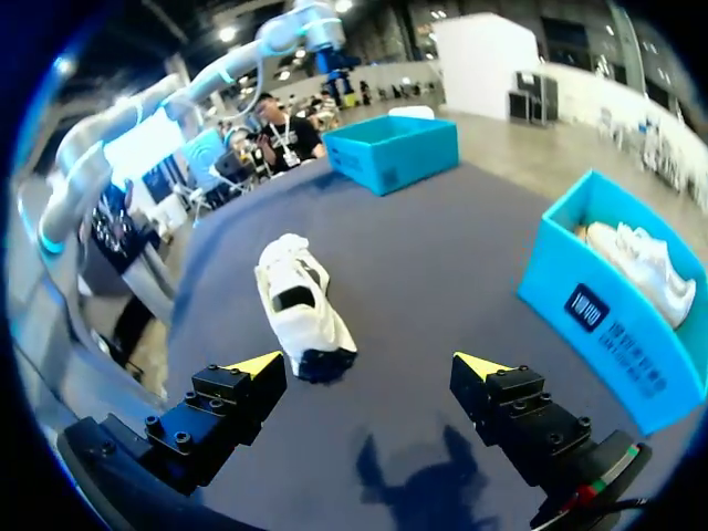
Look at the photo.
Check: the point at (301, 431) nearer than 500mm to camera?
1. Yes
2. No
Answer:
1
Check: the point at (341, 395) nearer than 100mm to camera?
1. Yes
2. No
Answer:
2
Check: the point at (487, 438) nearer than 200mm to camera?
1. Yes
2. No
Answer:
1
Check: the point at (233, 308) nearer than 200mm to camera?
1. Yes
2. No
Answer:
2
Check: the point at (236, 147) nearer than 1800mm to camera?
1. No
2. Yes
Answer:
1
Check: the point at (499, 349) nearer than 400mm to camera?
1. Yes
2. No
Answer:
1
